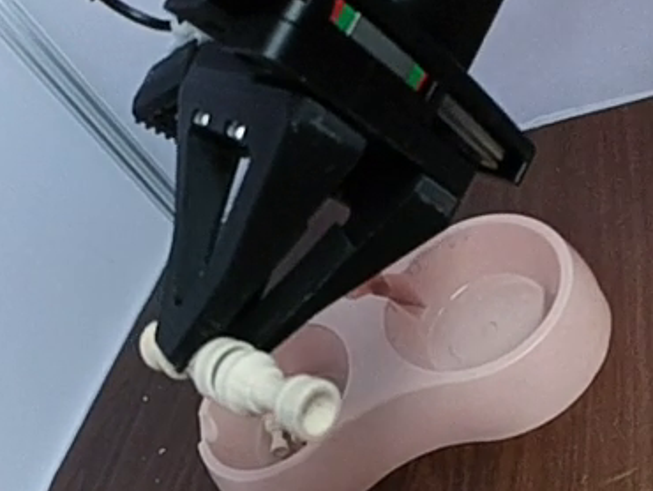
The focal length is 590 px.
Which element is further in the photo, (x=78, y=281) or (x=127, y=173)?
(x=127, y=173)

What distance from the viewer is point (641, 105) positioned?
481mm

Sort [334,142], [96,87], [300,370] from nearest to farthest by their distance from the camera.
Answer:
[334,142] < [300,370] < [96,87]

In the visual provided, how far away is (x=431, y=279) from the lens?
0.43 meters

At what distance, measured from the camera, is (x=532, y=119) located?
60.4 centimetres

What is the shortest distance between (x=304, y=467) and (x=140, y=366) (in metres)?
0.33

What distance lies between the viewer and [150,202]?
81.5cm

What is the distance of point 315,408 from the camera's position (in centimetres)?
12.7

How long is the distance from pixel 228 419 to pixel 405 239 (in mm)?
326

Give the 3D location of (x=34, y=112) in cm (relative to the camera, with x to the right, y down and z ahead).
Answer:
(-36.8, -17.6, 68.2)

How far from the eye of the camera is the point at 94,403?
0.62 meters

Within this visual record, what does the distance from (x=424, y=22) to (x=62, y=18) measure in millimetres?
681

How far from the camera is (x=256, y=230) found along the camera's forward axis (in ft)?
0.43

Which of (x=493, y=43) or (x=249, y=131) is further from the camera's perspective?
(x=493, y=43)

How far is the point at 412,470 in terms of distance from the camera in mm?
358

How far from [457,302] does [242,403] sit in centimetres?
31.3

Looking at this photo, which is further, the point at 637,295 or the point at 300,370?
the point at 300,370

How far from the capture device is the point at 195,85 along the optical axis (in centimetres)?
15.7

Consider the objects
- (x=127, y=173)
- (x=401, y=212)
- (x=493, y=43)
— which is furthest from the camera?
(x=127, y=173)

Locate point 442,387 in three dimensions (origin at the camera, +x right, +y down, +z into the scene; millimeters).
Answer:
(68, 81, 333)

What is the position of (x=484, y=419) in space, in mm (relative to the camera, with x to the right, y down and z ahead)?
(95, 101, 335)

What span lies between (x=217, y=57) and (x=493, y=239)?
0.989 feet

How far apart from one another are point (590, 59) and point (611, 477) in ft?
1.34
